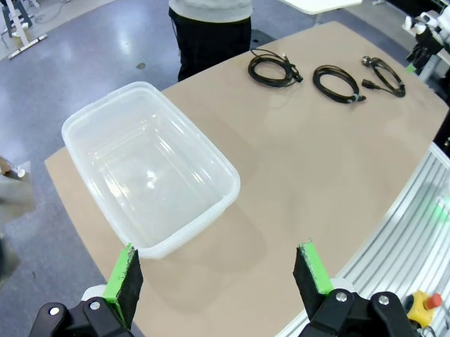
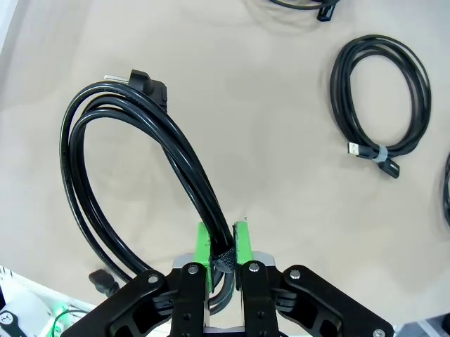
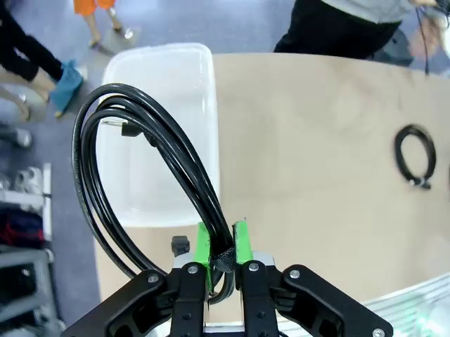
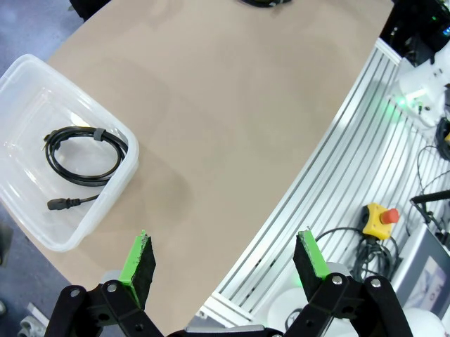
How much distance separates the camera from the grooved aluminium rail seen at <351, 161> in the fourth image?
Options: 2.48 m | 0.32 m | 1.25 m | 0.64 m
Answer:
0.64 m
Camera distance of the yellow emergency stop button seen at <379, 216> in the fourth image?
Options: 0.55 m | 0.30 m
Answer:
0.55 m
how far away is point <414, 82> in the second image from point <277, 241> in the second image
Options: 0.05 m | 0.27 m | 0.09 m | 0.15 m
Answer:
0.27 m
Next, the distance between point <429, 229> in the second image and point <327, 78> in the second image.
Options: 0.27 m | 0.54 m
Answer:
0.27 m
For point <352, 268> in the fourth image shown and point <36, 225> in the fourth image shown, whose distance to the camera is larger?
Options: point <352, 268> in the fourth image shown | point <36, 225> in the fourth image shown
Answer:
point <352, 268> in the fourth image shown
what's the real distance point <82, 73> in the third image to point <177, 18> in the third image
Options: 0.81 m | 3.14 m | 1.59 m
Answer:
0.81 m
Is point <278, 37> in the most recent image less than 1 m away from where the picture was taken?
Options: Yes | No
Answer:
Yes
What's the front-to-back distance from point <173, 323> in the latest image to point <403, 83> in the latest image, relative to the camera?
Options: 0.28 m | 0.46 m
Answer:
0.28 m
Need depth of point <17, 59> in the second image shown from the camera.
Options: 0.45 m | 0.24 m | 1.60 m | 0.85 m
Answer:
0.24 m
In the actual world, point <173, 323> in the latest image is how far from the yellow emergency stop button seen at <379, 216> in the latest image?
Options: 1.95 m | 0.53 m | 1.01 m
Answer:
0.53 m
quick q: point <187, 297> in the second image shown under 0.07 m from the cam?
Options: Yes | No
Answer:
No
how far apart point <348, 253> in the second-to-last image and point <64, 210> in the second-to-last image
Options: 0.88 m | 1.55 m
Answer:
1.55 m
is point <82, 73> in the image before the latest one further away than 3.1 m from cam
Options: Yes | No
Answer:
No
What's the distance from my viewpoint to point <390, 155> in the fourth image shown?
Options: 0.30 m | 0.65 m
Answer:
0.65 m
